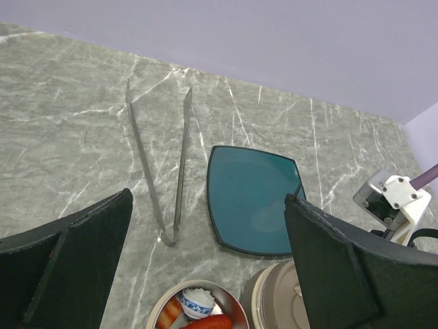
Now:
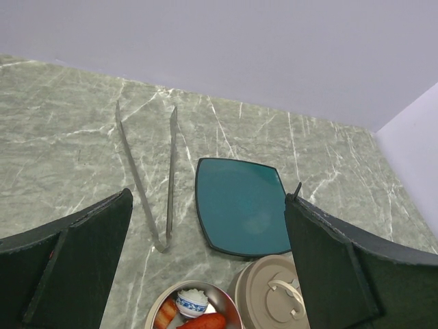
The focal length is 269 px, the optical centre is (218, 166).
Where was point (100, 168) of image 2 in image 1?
[107, 152]
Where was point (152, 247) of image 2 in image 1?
[159, 240]
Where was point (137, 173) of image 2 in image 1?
[145, 159]
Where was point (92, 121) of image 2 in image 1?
[100, 101]
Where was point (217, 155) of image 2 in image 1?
[232, 143]
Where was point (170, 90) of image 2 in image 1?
[185, 70]
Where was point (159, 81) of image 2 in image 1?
[174, 59]
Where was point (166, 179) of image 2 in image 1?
[177, 167]
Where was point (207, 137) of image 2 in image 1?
[223, 122]
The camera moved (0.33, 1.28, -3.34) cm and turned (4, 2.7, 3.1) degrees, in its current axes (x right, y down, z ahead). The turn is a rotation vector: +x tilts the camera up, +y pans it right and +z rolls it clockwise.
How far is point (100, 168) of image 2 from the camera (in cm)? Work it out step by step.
Same point in image 1: (107, 152)
Lens distortion: small
Without the rotation = (107, 152) rotated by (-4, -2.7, -3.1) degrees = (92, 177)
Disparity in y = 177 - 168 = 9 px, too small to triangulate
Estimated depth: about 42.2 cm
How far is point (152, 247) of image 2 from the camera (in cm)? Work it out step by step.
Same point in image 1: (159, 240)
Lens distortion: small
Without the rotation = (159, 240) rotated by (-4, -2.7, -3.1) degrees = (149, 265)
Disparity in y = 265 - 247 = 18 px
Pixels from centre = 265 - 166 = 99 px
Depth = (focal length * move down - pixels from centre * move ahead) / disparity = (269 * 1.28 - 99 * (-3.34)) / 18 = (344.32 - (-330.66)) / 18 = 674.98 / 18 = 37.5 cm
